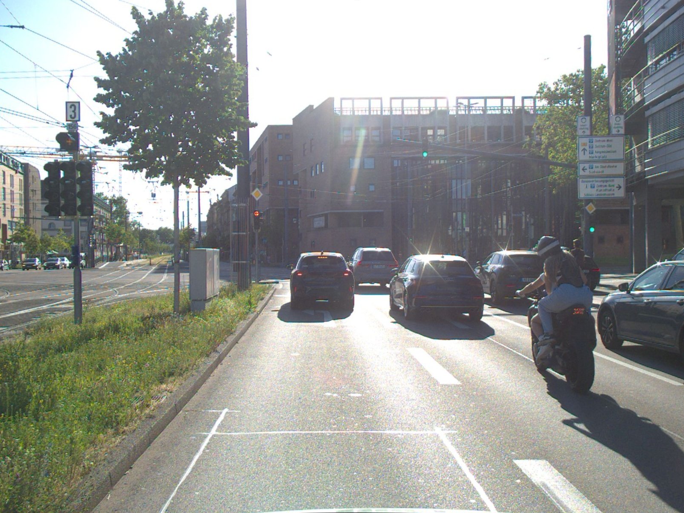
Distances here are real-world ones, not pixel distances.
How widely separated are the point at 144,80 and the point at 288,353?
19.0 feet

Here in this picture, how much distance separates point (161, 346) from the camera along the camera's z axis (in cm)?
939

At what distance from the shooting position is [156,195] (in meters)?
51.0

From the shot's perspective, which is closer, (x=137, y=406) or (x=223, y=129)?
(x=137, y=406)

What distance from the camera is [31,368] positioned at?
8461mm

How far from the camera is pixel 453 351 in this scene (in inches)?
418

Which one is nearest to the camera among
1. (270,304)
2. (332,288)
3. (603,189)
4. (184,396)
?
(184,396)

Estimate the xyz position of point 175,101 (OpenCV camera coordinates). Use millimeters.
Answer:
(-3012, -2659, 12521)

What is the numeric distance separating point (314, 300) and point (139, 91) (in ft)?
24.8

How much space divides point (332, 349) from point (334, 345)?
357 mm

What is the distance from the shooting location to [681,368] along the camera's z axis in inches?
366

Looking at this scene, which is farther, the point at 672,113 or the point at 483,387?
the point at 672,113

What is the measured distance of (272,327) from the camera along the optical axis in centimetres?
1373

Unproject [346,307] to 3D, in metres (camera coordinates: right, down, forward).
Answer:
(0.12, 1.31, 18.57)

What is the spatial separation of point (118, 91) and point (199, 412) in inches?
317

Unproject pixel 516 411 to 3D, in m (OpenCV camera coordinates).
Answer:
(1.71, 1.45, 6.75)

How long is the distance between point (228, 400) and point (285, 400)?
1.91ft

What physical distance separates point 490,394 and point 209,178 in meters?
8.07

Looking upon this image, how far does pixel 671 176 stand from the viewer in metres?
29.3

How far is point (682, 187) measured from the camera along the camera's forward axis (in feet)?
117

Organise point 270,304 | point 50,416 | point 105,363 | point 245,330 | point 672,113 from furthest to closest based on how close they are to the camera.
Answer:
point 672,113, point 270,304, point 245,330, point 105,363, point 50,416

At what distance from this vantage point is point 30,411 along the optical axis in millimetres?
5911

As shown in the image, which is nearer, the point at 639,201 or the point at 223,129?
the point at 223,129
